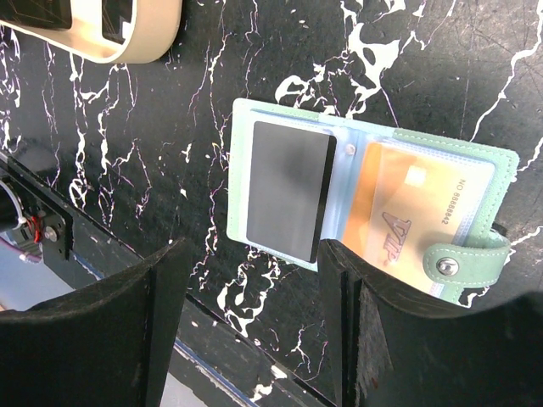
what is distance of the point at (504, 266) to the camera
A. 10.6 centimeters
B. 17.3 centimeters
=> B
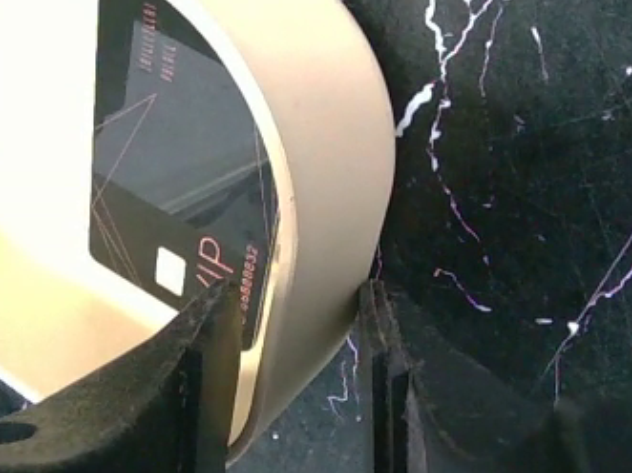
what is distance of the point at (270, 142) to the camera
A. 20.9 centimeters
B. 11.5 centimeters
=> B
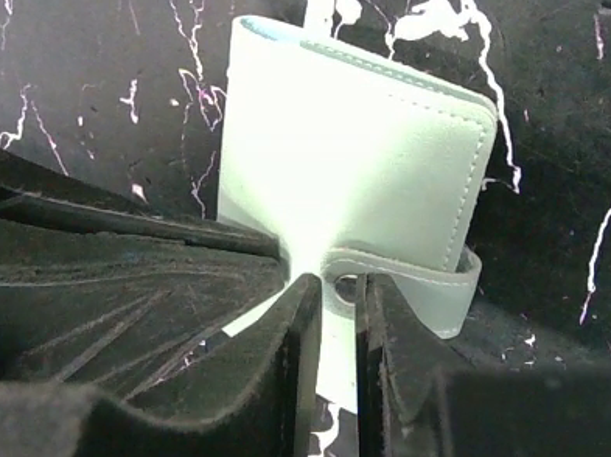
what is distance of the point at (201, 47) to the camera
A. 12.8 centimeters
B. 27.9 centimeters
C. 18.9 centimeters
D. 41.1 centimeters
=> C
